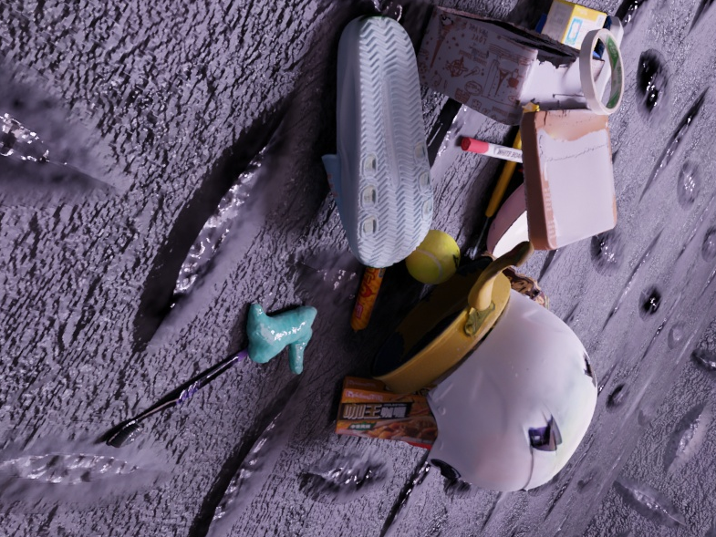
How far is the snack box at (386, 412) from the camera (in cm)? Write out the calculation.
Endpoints: (337, 409), (436, 426)
True span ≈ 12.6 cm
Span in the image = sqrt((436 - 337)^2 + (426 - 409)^2) = 100 px
Focal length ≈ 840 px
Distance from the camera = focal length * true span / span in the image = 840 * 12.6 / 100 = 105.8 cm
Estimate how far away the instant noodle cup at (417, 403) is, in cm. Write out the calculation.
Endpoints: (456, 363), (429, 448)
True span ≈ 12.0 cm
Span in the image = sqrt((456 - 429)^2 + (448 - 363)^2) = 89 px
Distance from the camera = focal length * true span / span in the image = 840 * 12.0 / 89 = 113.3 cm
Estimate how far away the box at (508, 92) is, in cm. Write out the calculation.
Endpoints: (534, 31), (534, 247)
True span ≈ 22.0 cm
Span in the image = 247 - 31 = 216 px
Distance from the camera = focal length * true span / span in the image = 840 * 22.0 / 216 = 85.6 cm
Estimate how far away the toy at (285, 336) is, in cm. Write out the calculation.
Endpoints: (245, 331), (312, 331)
True span ≈ 6.8 cm
Span in the image = 312 - 245 = 67 px
Distance from the camera = focal length * true span / span in the image = 840 * 6.8 / 67 = 85.3 cm
